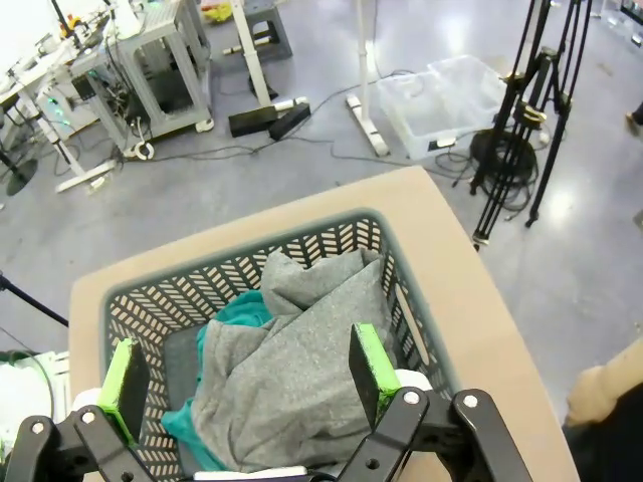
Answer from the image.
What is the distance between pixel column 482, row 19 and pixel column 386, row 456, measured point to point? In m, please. 2.95 m
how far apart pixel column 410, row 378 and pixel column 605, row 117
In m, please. 2.19 m
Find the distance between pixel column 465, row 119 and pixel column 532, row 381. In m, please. 1.31 m
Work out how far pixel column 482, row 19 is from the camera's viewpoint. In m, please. 2.12 m
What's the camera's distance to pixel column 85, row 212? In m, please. 1.65 m
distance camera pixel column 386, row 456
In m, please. 0.07 m
